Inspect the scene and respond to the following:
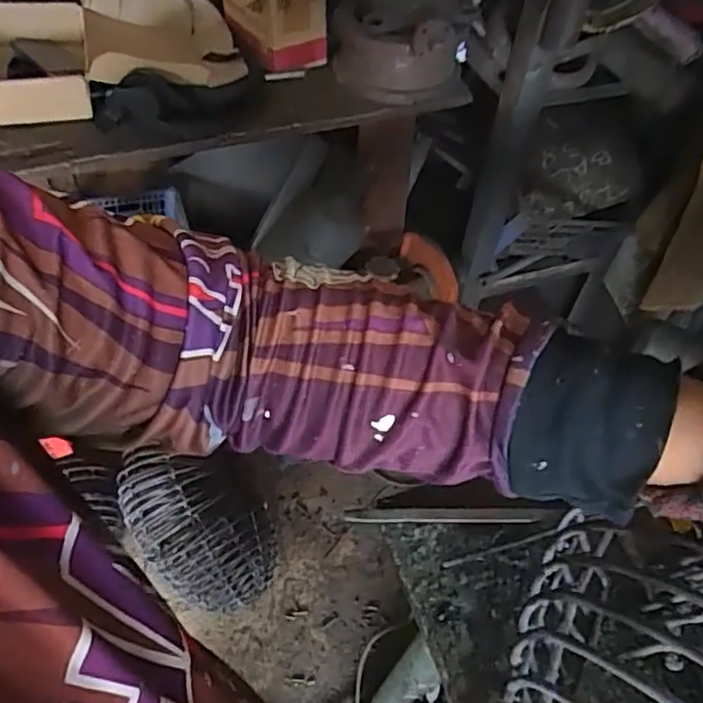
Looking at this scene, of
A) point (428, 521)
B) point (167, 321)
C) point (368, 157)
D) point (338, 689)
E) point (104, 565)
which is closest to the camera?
point (104, 565)

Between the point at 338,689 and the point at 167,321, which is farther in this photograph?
the point at 338,689

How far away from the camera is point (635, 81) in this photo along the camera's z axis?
1.077m

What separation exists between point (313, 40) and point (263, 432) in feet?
2.989

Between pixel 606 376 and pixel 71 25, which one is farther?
pixel 71 25

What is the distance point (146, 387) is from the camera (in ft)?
0.879

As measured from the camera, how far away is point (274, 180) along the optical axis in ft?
4.862

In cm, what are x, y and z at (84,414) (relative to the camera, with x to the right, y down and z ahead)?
(-10.9, 2.5, 25.6)

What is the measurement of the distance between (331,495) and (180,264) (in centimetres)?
122.5

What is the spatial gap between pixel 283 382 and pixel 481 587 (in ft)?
0.811

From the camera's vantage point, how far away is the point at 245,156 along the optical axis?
56.94 inches

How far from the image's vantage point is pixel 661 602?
1.445ft

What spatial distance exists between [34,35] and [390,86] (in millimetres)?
636

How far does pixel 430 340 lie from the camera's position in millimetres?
280

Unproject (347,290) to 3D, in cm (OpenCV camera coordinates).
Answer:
(-0.2, -2.9, 29.8)

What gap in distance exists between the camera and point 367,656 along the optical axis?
1.231 metres

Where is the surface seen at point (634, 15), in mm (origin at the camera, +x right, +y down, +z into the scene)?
(475, -568, 1082)

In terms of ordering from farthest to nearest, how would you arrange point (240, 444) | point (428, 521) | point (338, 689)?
point (338, 689), point (428, 521), point (240, 444)

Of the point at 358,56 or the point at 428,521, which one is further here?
the point at 358,56

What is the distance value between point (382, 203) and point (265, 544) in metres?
0.784

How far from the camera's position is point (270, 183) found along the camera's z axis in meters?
1.492

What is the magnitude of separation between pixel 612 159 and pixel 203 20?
844mm

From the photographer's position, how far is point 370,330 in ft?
0.926
